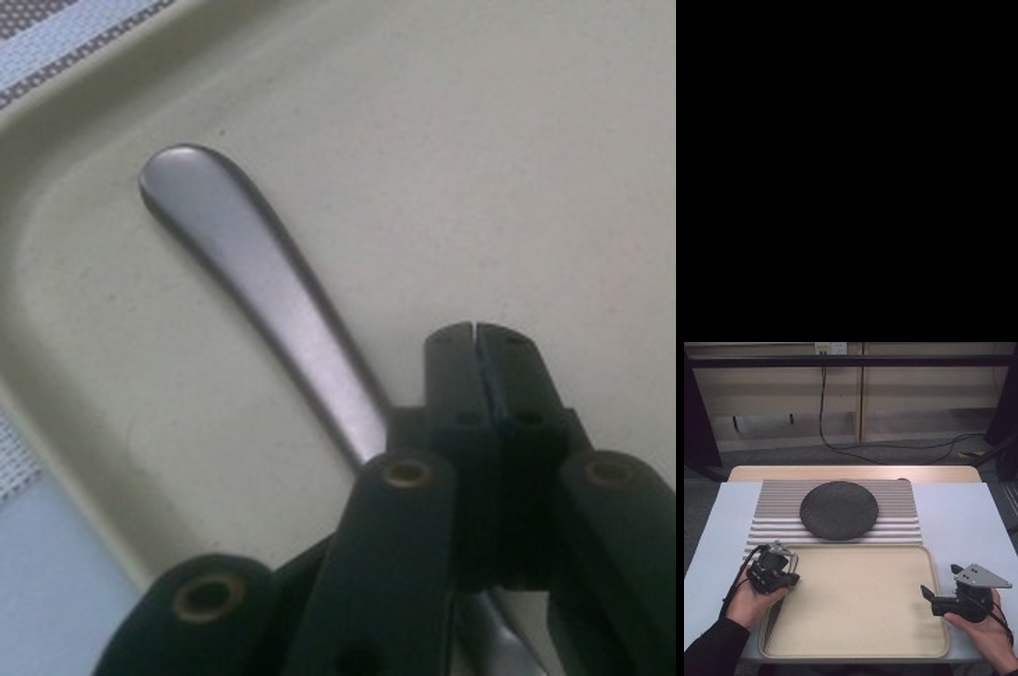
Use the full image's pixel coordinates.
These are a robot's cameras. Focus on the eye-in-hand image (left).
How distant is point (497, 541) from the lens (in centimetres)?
7.5

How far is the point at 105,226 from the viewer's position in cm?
12.6

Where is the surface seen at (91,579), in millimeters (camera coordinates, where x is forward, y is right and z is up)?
(112, -42, -42)

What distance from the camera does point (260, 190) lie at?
0.127 metres

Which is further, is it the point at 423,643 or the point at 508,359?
the point at 508,359

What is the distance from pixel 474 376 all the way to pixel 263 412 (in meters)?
0.046

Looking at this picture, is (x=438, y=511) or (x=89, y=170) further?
(x=89, y=170)

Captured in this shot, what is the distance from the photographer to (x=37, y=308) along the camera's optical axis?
0.121 meters

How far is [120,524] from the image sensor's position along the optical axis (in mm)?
102

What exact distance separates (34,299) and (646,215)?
12.3cm

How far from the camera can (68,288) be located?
122mm

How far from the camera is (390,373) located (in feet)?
0.363

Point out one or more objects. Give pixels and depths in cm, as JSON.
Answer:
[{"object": "metal spoon", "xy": [271, 299], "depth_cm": 11.6}]

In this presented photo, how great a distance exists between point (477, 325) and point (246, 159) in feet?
0.192

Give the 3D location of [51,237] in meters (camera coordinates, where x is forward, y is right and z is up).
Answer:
(0.125, -0.054, 0.019)

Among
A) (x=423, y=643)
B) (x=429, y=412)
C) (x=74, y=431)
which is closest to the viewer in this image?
(x=423, y=643)

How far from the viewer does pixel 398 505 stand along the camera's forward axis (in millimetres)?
65

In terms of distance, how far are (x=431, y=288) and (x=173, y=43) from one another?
0.072 metres
